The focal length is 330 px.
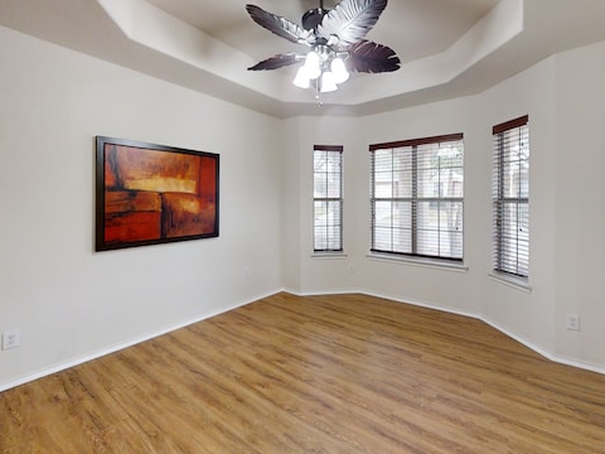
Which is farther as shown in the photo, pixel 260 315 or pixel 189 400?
pixel 260 315

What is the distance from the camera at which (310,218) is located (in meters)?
4.73

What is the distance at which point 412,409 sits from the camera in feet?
6.83

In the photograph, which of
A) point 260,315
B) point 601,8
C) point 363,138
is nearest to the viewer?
point 601,8

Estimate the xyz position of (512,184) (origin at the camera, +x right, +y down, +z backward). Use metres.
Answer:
(2.15, -0.43, -3.25)

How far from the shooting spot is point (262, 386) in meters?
2.39

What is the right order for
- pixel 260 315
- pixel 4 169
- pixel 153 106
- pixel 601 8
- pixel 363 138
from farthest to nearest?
pixel 363 138, pixel 260 315, pixel 153 106, pixel 4 169, pixel 601 8

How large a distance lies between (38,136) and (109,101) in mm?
651

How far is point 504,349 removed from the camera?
2.89 metres

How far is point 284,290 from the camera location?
489 cm

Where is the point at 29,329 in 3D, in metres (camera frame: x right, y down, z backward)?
(-2.09, 0.79, -2.58)

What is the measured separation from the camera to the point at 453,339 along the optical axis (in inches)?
123

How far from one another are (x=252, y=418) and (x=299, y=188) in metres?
3.20

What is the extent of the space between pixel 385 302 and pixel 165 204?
2.98 m

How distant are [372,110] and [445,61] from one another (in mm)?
1126

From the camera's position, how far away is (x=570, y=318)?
8.66 ft

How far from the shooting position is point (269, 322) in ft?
12.1

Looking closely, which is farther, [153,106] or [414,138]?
[414,138]

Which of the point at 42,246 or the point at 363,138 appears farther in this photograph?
the point at 363,138

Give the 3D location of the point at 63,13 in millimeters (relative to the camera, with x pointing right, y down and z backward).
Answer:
(-1609, -1445, -2260)

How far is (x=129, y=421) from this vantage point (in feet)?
6.66

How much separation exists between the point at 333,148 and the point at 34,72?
10.8ft

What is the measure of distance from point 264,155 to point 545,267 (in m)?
3.51
